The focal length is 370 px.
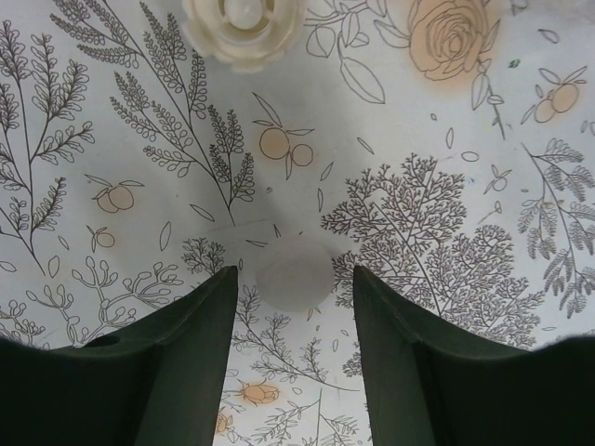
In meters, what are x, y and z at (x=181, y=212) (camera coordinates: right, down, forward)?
(-0.044, -0.006, 0.139)

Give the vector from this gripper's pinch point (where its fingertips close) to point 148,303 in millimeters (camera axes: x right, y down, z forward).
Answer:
(-64, 14, 10)

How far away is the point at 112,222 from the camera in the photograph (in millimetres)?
138

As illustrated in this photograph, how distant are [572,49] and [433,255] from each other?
0.293 feet

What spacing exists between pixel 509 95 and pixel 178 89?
114mm

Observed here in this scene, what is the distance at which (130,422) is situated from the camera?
6.0 cm

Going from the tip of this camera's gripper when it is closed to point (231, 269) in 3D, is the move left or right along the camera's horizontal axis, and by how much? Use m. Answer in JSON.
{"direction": "left", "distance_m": 0.023}

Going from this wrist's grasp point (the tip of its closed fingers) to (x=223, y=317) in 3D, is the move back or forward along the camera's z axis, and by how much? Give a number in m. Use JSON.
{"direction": "back", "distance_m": 0.031}

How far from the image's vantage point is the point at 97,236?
0.461 feet

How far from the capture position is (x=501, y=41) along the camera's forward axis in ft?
0.392

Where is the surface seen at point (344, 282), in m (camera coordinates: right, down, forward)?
(0.021, 0.025, 0.164)

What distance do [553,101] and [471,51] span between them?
0.129 feet

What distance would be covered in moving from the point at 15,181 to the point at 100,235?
0.033m

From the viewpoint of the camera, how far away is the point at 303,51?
0.377 feet

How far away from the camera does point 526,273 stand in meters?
0.173

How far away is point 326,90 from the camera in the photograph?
12.2 cm

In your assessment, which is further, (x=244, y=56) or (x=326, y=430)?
(x=326, y=430)

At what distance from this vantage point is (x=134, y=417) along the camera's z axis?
6.1 cm

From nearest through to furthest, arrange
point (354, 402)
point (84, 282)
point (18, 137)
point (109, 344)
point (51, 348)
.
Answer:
point (109, 344) < point (18, 137) < point (84, 282) < point (51, 348) < point (354, 402)

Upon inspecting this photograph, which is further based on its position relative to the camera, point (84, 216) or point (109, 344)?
point (84, 216)

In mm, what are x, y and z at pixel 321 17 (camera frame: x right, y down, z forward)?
(7, -64, 111)

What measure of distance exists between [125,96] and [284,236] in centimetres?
7.5

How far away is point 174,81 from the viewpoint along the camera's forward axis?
4.55 inches

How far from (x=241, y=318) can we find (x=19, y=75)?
4.78 inches

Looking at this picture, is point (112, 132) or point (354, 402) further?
point (354, 402)

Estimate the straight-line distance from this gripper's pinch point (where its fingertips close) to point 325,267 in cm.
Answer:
1.7

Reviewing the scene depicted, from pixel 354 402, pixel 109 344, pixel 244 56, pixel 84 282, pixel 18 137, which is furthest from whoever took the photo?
pixel 354 402
